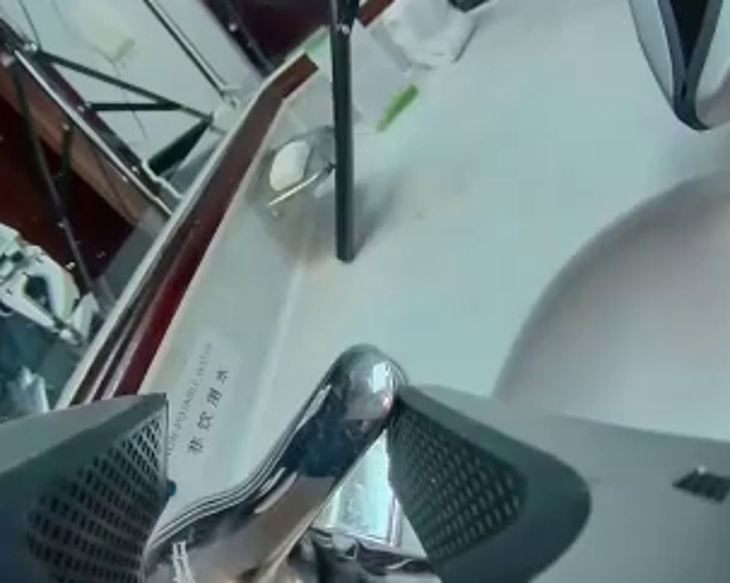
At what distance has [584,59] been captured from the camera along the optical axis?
1.061 ft

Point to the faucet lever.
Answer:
(280, 487)

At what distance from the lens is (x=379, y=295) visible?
290 millimetres

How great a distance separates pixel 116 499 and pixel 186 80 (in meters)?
0.813

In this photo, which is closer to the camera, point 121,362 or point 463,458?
point 463,458

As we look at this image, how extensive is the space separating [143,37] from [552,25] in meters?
0.754

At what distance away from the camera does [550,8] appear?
41.5 centimetres

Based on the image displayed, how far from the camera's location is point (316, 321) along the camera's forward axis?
0.305 meters

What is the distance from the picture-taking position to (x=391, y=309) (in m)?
0.278

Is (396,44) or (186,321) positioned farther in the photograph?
(396,44)

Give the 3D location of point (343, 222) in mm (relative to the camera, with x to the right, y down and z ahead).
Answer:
(-18, -59, 310)

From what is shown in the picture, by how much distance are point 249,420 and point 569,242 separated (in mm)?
255

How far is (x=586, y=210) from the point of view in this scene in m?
0.240

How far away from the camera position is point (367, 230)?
1.129ft

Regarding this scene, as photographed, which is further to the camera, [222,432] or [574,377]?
[222,432]

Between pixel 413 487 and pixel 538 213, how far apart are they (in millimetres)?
227

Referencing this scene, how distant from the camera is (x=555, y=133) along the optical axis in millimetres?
293

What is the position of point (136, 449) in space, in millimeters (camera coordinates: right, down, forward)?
(-50, 39, 73)
